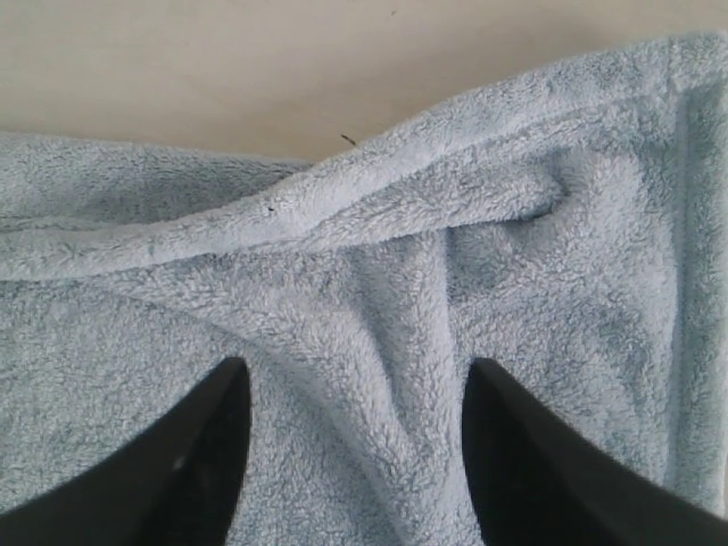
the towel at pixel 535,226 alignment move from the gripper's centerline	70 millimeters right and 3 millimeters up.
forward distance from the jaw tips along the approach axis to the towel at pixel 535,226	109 millimeters.
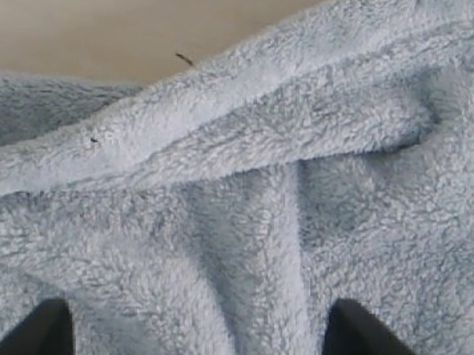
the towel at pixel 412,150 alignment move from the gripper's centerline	72 millimeters right and 1 millimeter up.
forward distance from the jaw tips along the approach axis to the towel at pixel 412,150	110 millimeters.
